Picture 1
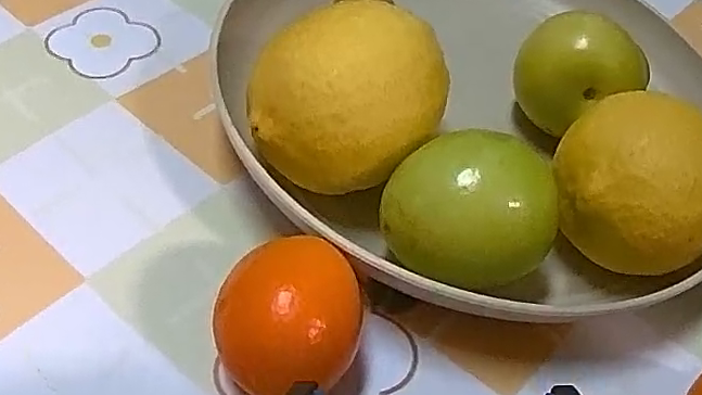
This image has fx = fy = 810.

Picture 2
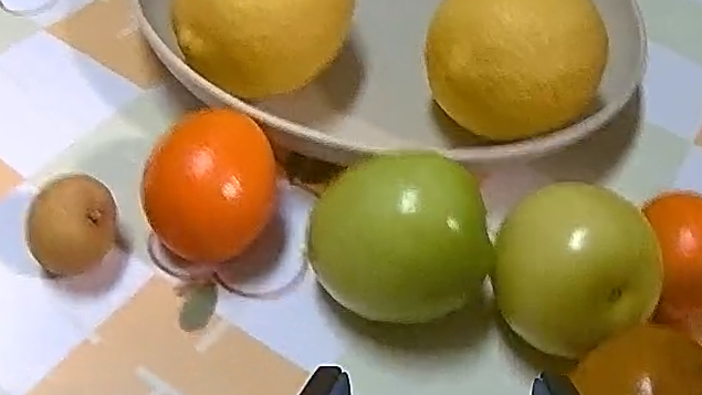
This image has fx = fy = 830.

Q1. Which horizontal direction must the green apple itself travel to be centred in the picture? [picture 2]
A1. Left.

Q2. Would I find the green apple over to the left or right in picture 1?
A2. Right.

